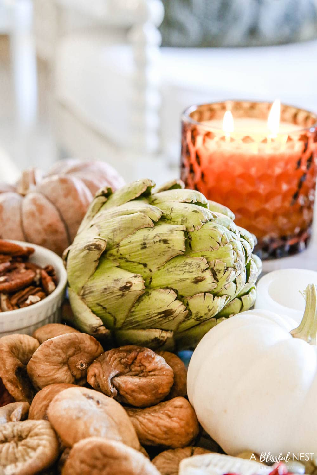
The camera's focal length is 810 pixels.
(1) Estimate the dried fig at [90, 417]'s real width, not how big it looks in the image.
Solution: In reality, the dried fig at [90, 417] is 2.7 cm wide.
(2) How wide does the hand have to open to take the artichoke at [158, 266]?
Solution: The breadth of the artichoke at [158, 266] is about 10.1 cm.
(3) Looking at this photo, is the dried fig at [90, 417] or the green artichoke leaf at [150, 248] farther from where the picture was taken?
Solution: Of the pair the dried fig at [90, 417] and the green artichoke leaf at [150, 248], the one farther out is the green artichoke leaf.
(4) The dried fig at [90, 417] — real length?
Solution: Judging from the image, the dried fig at [90, 417] is about 4.0 cm long.
